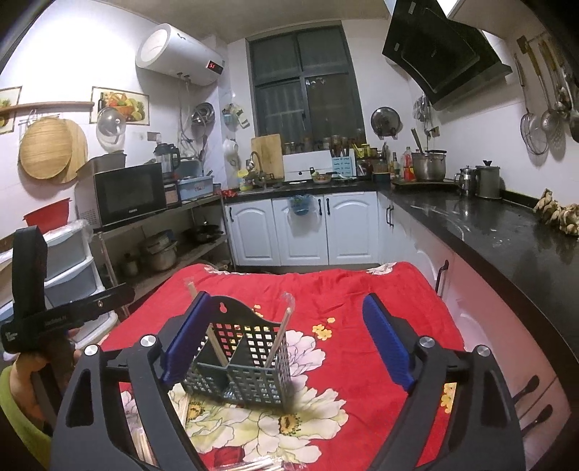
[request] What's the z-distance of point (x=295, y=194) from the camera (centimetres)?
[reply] 168.8 centimetres
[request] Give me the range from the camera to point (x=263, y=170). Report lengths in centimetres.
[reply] 218.6 centimetres
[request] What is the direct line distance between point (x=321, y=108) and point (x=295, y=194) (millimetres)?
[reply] 1130 millimetres
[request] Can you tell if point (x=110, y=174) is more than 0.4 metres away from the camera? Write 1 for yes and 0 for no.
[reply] 1
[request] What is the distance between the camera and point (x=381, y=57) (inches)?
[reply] 61.7 inches
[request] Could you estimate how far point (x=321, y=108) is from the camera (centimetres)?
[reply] 204.7 centimetres
